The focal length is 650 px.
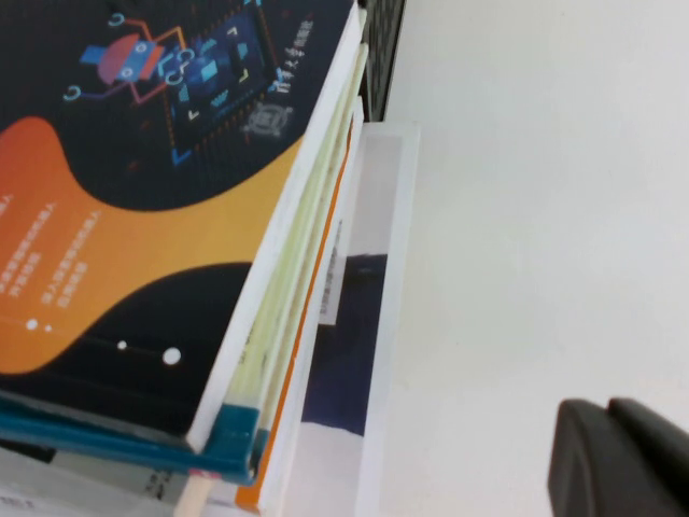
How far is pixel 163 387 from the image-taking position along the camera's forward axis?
0.172m

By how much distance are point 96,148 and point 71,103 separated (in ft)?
0.082

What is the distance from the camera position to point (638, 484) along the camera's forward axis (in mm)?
86

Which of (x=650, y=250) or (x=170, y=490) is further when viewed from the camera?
(x=650, y=250)

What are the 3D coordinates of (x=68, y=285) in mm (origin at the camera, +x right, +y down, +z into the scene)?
(-80, 4, 191)

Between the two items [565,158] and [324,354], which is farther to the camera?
[565,158]

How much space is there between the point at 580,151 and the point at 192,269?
10.76 inches

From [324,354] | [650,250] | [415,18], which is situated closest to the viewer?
[324,354]

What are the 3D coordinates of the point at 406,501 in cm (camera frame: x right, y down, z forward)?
(2.8, 10.1, 29.0)

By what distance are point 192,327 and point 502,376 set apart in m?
0.183

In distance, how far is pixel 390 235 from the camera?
301mm

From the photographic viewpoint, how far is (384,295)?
11.13 inches

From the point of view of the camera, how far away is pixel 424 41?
1.425ft

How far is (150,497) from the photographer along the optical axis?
189 mm

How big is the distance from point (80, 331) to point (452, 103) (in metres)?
0.290

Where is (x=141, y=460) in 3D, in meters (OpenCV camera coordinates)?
(-0.054, 0.050, 0.175)

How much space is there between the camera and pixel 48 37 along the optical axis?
0.251 meters

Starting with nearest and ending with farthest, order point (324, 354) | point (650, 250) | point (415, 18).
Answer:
1. point (324, 354)
2. point (650, 250)
3. point (415, 18)

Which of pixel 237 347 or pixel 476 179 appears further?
pixel 476 179

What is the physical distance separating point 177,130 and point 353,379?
0.118 m

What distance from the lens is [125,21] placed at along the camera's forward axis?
25.2 centimetres

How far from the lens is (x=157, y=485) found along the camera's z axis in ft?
0.621

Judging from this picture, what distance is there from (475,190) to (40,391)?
264 millimetres
